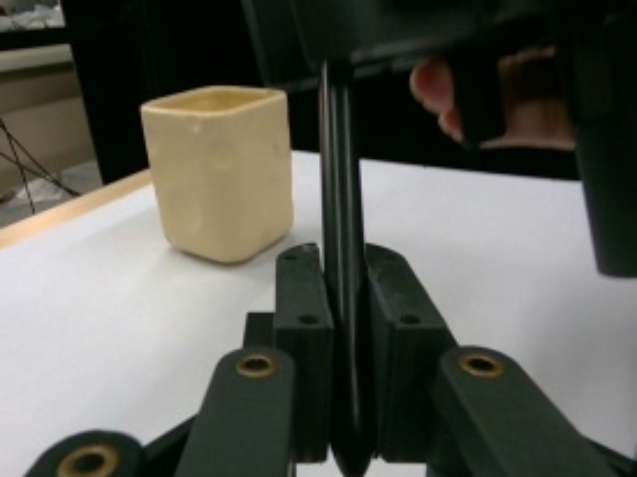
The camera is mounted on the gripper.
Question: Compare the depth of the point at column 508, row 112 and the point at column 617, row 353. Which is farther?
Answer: point at column 617, row 353

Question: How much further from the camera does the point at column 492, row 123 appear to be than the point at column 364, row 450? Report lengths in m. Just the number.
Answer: 0.099

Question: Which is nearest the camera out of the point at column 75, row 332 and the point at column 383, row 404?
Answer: point at column 383, row 404

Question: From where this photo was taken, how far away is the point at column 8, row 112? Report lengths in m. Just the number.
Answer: 1.406

